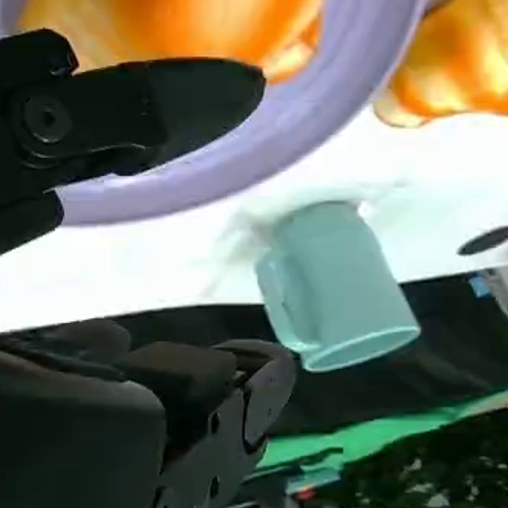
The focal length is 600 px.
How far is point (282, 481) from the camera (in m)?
1.274
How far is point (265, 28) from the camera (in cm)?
17.3
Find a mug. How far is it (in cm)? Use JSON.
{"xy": [338, 309], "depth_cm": 36.3}
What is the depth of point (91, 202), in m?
0.289
